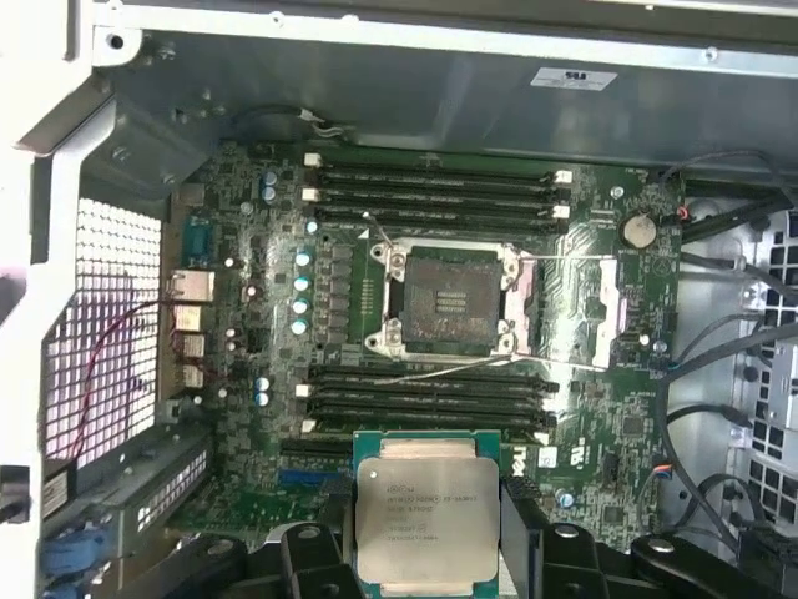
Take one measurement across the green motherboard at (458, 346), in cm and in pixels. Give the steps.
Real size ≈ 29.0 cm
Edge pixels: (208, 341), (669, 351)
Apparent size = √((669 − 208)² + (351 − 341)²) = 461 px
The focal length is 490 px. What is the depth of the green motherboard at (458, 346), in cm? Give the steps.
Depth = focal length × real size ÷ apparent size = 490 × 29.0 ÷ 461 = 30.8 cm
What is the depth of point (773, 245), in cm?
31.6
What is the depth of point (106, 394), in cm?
22.1
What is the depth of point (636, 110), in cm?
22.2
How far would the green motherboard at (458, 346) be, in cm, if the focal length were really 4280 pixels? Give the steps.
Depth = focal length × real size ÷ apparent size = 4280 × 29.0 ÷ 461 = 269.2 cm
